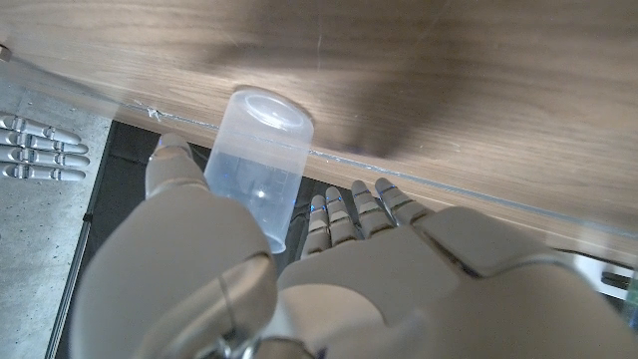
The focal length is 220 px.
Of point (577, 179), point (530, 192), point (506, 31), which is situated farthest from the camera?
point (530, 192)

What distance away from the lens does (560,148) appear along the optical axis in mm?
106

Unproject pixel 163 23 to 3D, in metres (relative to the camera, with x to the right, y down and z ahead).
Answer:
(-0.075, -0.074, 0.110)

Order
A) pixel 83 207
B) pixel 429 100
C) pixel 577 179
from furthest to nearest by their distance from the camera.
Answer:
pixel 83 207, pixel 577 179, pixel 429 100

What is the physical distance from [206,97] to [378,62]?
0.167m

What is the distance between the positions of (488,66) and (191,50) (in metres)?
0.143

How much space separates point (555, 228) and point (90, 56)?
51.2 centimetres

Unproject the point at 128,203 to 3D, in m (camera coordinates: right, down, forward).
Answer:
(-0.627, 0.057, 0.747)

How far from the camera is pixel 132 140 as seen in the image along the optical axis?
30.57 inches

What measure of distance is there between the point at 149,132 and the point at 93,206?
33.3 centimetres

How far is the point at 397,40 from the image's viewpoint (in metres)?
0.076

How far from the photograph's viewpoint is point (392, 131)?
0.483 ft

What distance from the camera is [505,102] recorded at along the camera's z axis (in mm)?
88

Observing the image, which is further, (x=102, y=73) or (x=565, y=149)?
(x=102, y=73)

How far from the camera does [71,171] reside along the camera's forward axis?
327mm

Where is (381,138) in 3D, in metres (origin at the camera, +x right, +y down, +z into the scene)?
(0.049, -0.032, 0.163)

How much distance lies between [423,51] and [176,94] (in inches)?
9.03

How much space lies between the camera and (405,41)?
2.97 inches

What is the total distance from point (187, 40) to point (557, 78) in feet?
0.515

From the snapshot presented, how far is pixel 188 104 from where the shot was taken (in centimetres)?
24.0

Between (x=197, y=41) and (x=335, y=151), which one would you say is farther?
(x=335, y=151)

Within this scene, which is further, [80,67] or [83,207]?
[83,207]

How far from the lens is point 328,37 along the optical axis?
0.085m
